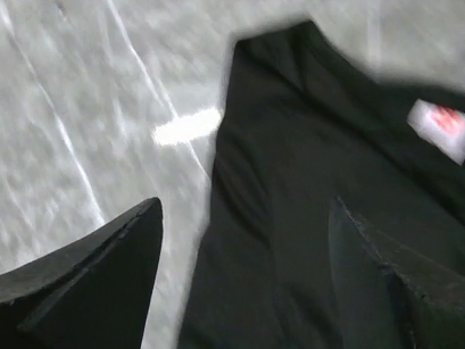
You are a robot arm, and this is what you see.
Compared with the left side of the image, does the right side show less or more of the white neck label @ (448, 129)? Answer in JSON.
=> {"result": "more"}
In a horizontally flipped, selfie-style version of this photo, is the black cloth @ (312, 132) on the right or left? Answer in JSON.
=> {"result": "left"}
